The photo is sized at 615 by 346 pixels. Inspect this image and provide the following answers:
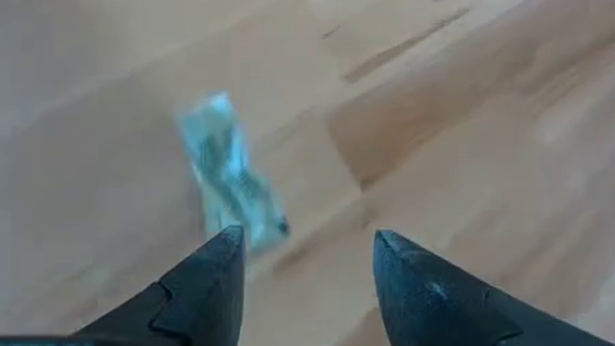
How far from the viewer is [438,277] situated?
0.082 meters

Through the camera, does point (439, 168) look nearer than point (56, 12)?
No

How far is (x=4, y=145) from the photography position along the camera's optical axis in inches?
5.56

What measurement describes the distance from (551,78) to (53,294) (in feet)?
0.933

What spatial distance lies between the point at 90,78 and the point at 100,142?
0.024 meters

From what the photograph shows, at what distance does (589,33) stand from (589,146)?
0.251 feet

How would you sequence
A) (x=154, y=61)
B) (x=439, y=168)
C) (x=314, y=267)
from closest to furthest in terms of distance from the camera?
(x=154, y=61) < (x=314, y=267) < (x=439, y=168)

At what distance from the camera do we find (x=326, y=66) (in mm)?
203

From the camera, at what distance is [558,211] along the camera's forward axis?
26.2cm

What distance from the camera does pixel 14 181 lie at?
0.141 m

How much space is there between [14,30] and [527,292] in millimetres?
265

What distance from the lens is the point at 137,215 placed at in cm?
15.8

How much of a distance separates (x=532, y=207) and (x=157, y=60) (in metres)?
0.211

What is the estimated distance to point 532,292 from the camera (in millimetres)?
245

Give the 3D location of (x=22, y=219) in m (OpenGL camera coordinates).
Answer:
(-0.096, -0.016, -0.141)

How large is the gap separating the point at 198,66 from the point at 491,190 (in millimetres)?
164

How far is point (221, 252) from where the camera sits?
9.2cm

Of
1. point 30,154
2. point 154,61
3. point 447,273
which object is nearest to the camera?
point 447,273

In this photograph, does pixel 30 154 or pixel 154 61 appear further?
pixel 154 61

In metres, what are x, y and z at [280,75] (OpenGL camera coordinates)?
(-0.012, 0.042, -0.192)

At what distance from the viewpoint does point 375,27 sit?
0.219 metres

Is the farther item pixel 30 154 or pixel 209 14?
pixel 209 14

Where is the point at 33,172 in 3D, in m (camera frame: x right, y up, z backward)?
(-0.094, 0.000, -0.144)
